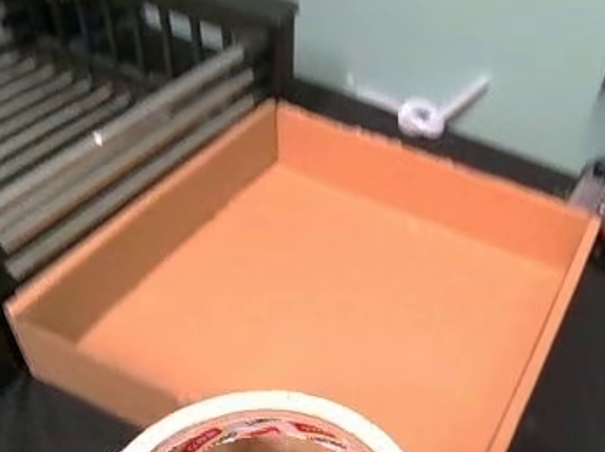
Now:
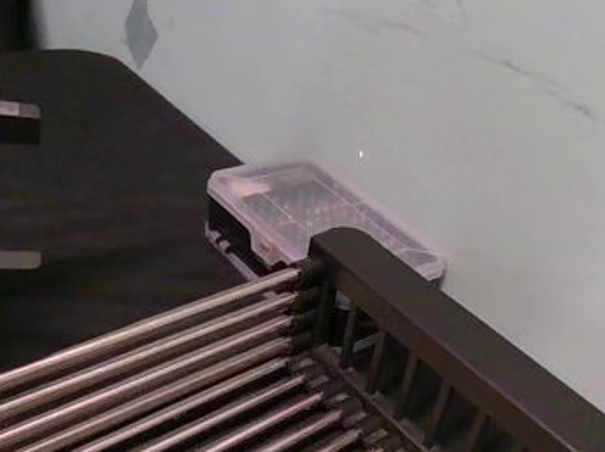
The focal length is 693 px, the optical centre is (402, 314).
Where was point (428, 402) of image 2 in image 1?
[132, 37]
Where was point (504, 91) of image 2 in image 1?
out of view
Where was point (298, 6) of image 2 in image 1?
out of view
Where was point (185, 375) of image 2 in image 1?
out of view
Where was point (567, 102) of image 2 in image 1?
out of view
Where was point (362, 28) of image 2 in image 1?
out of view
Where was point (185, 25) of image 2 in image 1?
out of view
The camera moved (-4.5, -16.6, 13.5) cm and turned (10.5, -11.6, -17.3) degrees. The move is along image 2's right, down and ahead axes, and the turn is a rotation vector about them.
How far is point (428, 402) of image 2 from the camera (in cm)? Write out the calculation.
Match in image 1: (132, 37)
Lens distortion: small
Without the rotation = (132, 37) rotated by (-10.5, 11.6, 17.3) degrees = (358, 143)
Parallax in y = 143 − 402 = -259 px
Pixels from centre = 143 − 314 = -171 px
Depth = (focal length × move down − pixels from centre × move ahead) / parallax = (693 × (-16.6) − (-171) × 13.5) / (-259) = (-11503.8 − (-2308.5)) / (-259) = -9195.3 / (-259) = 35.5 cm
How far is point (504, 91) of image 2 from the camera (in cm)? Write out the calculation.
Match in image 1: out of view, so can't triangulate
Depth ≈ 37.2 cm
